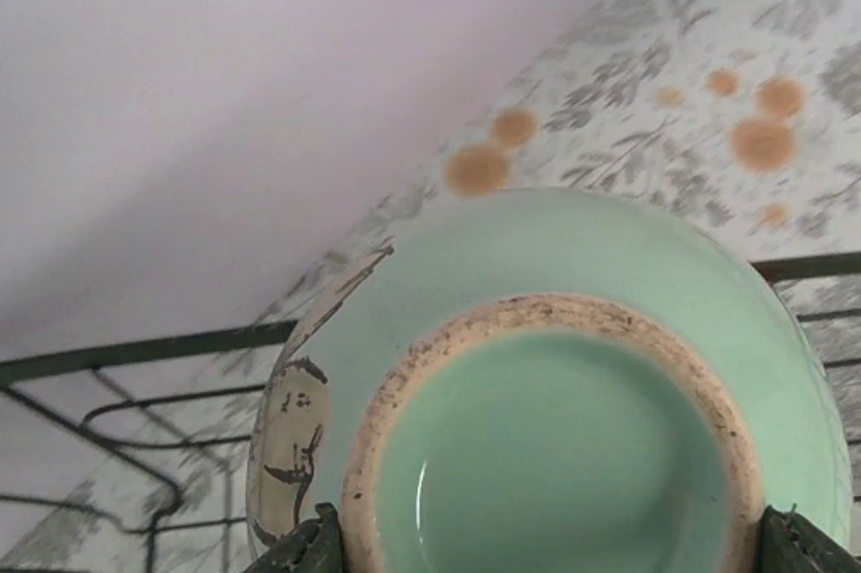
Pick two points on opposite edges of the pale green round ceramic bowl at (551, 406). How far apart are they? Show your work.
Physical span ≈ 8.9 cm
Edge pixels: (252, 446), (842, 443)
Span in pixels = √((842 - 252)² + (446 - 443)²) = 590 px
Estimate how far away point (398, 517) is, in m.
0.09
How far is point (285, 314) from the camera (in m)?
0.43
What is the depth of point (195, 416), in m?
0.41
